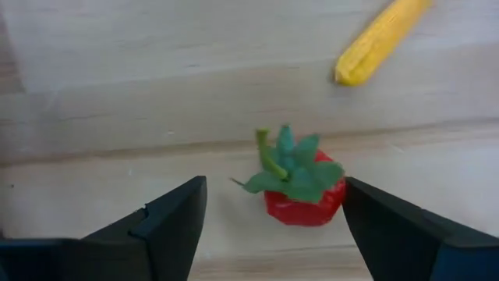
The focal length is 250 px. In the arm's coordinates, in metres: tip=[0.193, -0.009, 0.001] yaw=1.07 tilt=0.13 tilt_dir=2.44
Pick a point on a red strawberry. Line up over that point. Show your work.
Red strawberry: at (302, 194)
Spot straight below the gripper: (274, 187)
Error right in the image ≈ 0.008 m
Error up in the image ≈ 0.004 m
Image right, in the arm's axes = (cos(yaw), sin(yaw)) = (cos(1.07), sin(1.07)) = (0.480, 0.877)
Image up, in the arm's axes = (-sin(yaw), cos(yaw)) = (-0.877, 0.480)
Move = error right * image right + error up * image up = 0.008 * (0.480, 0.877) + 0.004 * (-0.877, 0.480) = (0.000, 0.009) m
New position = tip + move = (0.193, -0.009) + (0.000, 0.009) = (0.193, 0.000) m
Distance to move = sqrt(0.000^2 + 0.009^2) = 0.009 m
Lined up already (within 0.02 m)? 0.009 < 0.02, so yes
